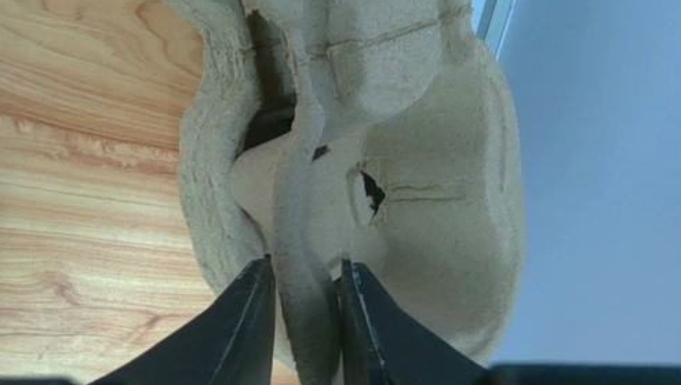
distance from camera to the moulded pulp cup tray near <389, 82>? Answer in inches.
6.2 inches.
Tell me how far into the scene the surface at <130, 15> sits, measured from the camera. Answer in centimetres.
21.8 centimetres.
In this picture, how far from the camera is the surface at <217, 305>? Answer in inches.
4.3 inches.
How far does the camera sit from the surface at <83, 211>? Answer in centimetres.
22.8 centimetres.
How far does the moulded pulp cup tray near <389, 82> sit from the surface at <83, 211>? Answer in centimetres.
13.9 centimetres.
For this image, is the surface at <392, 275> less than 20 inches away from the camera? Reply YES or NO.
YES.
